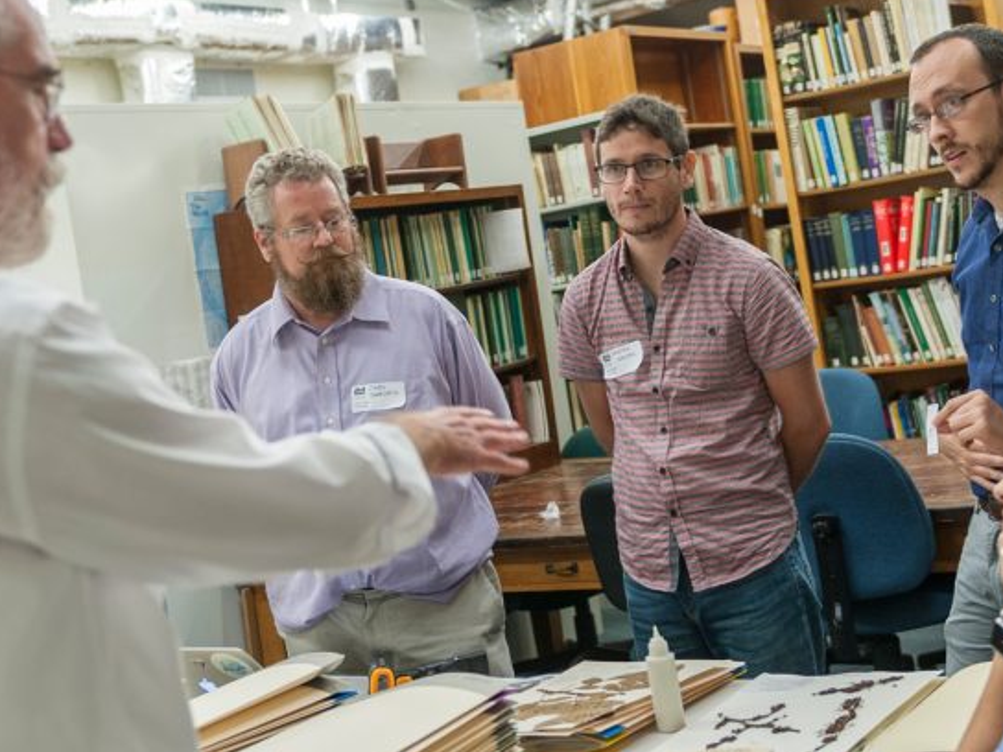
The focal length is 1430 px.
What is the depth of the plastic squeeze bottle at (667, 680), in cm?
210.2
